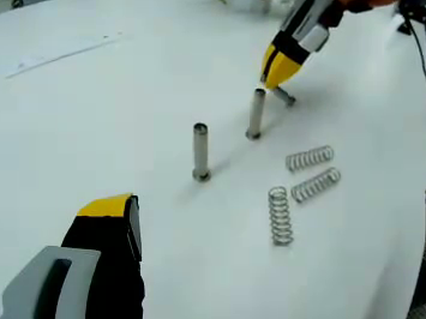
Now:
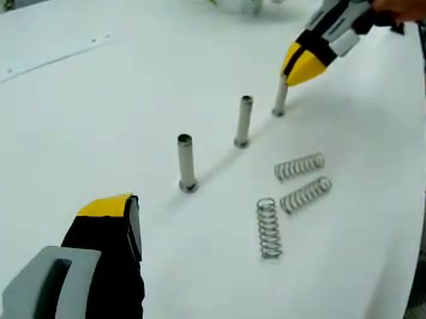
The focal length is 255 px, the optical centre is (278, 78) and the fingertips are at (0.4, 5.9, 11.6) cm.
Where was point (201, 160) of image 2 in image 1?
[213, 150]
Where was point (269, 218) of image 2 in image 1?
[280, 207]
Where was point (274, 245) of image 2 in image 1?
[286, 232]
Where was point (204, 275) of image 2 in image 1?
[216, 262]
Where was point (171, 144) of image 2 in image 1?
[183, 135]
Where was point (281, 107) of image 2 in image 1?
[290, 101]
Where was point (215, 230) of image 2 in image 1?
[227, 219]
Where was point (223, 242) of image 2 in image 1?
[235, 230]
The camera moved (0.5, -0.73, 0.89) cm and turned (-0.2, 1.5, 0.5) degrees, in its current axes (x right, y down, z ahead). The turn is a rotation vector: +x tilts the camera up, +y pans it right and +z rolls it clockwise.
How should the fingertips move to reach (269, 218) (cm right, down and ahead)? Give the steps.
In image 1: (280, 207)
Lens distortion: too large to triangulate
Estimated depth: about 19.3 cm
Right of the camera: about -0.8 cm
Down from the camera: about 12.0 cm
From the fingertips = (right, down, depth) - fingertips = (-0.8, 12.0, 19.3) - (0.4, 5.9, 11.6) = (-1.2, 6.1, 7.7) cm
Between the fingers? no
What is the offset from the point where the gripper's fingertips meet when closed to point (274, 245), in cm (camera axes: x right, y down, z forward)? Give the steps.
In image 1: (286, 232)
Lens distortion: too large to triangulate
Estimated depth: about 17.0 cm
Right of the camera: about -0.3 cm
Down from the camera: about 13.2 cm
From the fingertips = (right, down, depth) - fingertips = (-0.3, 13.2, 17.0) - (0.4, 5.9, 11.6) = (-0.7, 7.3, 5.4) cm
Between the fingers? no
